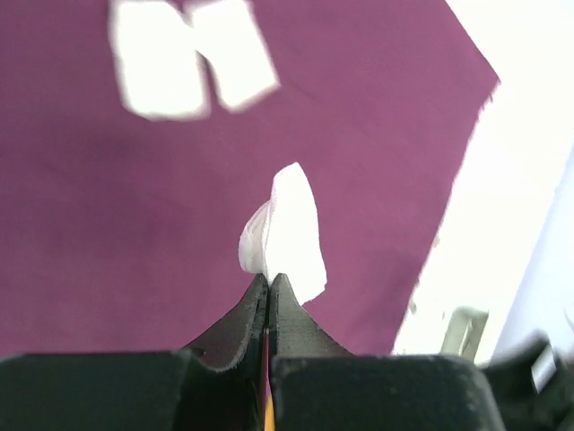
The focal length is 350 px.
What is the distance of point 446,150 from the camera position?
1.509 ft

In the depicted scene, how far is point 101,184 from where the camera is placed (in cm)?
22.3

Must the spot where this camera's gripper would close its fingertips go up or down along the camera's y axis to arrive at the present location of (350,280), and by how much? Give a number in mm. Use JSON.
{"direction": "down", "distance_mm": 47}

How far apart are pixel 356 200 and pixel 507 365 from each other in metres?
0.258

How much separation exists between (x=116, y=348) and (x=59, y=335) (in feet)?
0.132

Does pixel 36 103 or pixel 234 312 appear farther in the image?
pixel 36 103

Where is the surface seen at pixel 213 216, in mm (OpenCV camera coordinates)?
(-63, -1, 278)

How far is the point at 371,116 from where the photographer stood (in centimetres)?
36.0

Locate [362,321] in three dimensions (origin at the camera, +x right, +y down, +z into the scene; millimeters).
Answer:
(88, 129, 440)

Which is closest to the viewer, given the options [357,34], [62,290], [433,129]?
[62,290]

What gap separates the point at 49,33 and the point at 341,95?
8.92 inches

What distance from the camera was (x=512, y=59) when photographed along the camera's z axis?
52.2cm

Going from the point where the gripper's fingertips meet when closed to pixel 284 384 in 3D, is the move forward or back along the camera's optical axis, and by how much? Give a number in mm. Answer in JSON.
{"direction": "back", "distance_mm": 116}

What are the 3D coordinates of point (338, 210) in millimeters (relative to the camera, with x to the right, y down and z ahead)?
(47, -8, 365)

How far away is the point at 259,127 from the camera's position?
284 millimetres

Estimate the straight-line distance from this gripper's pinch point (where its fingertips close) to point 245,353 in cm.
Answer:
7.8

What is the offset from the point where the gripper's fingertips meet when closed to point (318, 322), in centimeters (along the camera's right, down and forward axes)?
(3.7, 9.2, 24.1)

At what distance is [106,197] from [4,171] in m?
0.053

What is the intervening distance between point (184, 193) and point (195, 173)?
0.017 metres

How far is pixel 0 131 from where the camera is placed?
0.615 ft

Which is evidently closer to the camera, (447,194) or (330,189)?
(330,189)

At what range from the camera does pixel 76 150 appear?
0.691 feet

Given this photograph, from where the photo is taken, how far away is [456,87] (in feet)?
1.439

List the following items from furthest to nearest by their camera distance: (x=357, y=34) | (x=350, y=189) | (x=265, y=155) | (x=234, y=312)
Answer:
(x=350, y=189)
(x=357, y=34)
(x=265, y=155)
(x=234, y=312)

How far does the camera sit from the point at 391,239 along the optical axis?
17.10 inches

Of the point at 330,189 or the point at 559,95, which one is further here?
the point at 559,95

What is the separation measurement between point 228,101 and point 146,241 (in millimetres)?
118
